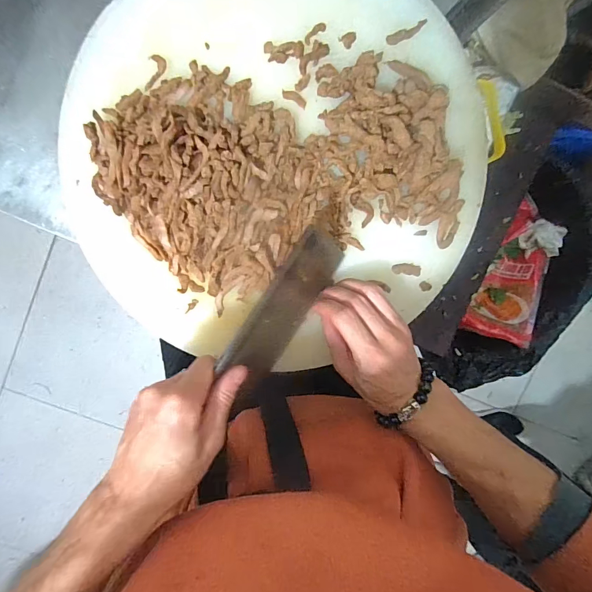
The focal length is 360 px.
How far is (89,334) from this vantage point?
1.291 meters

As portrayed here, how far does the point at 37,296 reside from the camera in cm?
124.1

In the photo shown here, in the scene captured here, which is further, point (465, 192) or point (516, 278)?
point (516, 278)

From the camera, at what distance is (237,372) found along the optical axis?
312 mm

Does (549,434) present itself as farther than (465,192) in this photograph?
Yes

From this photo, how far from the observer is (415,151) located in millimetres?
333

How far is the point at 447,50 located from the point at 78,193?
0.386m

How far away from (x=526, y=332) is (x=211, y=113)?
2.450 ft

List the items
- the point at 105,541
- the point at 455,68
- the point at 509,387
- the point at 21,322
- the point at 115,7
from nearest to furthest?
the point at 105,541 < the point at 115,7 < the point at 455,68 < the point at 21,322 < the point at 509,387

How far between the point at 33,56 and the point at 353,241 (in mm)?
467

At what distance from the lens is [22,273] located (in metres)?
1.212

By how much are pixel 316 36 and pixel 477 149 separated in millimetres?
195

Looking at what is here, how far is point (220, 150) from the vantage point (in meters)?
0.328

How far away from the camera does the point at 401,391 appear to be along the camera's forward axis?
0.334 m

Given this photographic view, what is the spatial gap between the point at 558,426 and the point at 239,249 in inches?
67.10

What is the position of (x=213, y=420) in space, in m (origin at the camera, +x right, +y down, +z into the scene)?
(-0.066, 0.099, 0.293)

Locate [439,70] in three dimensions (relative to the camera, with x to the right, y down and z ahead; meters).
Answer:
(0.141, -0.224, 0.356)

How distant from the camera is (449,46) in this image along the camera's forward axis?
0.350 meters

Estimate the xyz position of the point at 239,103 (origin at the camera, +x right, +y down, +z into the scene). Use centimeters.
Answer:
(-5.4, -18.2, 33.4)

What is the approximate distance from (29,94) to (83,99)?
0.190 metres

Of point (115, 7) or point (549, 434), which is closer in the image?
point (115, 7)

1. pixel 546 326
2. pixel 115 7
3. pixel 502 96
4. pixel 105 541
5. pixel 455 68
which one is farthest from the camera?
pixel 546 326

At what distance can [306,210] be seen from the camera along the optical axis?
35.4 centimetres
